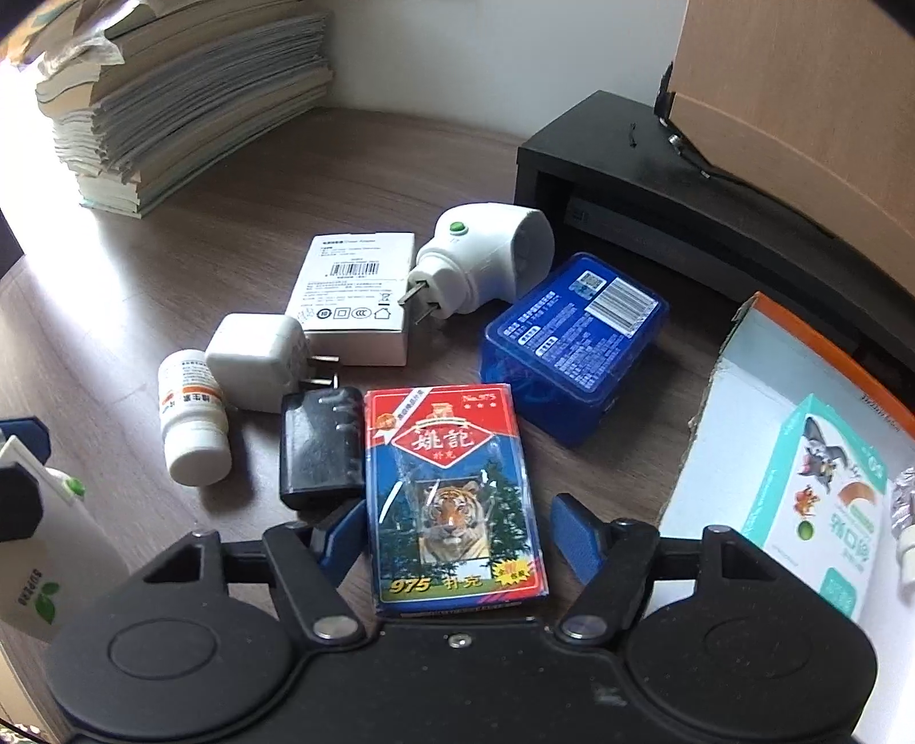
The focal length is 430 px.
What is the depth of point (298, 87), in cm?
37.8
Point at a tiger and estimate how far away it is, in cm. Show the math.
Pixel: (452, 518)
Endpoints: (421, 525), (485, 519)
Size in pixels = sqrt((485 - 421)^2 + (525 - 519)^2) = 64 px
Real size ≈ 2.3 cm
Depth = focal length * real size / size in pixels = 430 * 2.3 / 64 = 15.5 cm
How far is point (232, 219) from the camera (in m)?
0.283
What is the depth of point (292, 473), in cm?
15.1
